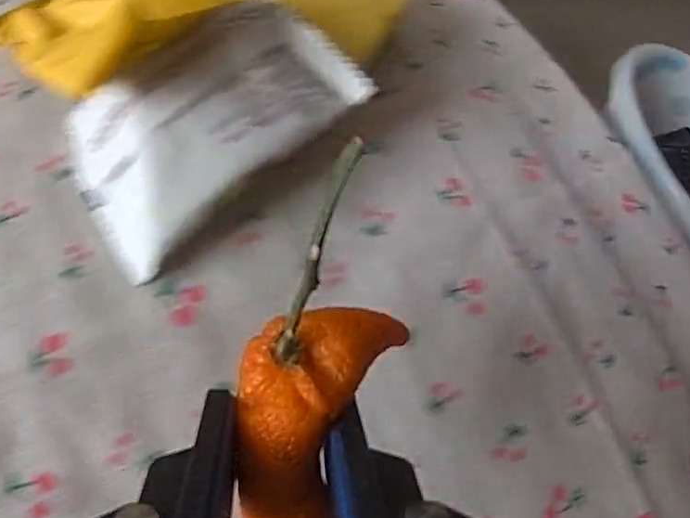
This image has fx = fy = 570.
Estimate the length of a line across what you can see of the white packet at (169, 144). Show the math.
True span ≈ 10.0 cm
Edges: (91, 210), (311, 27)
Apparent span = √((311 − 91)² + (210 − 27)²) = 286 px
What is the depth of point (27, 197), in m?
0.190
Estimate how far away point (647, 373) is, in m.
0.193
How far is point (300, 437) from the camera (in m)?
0.100
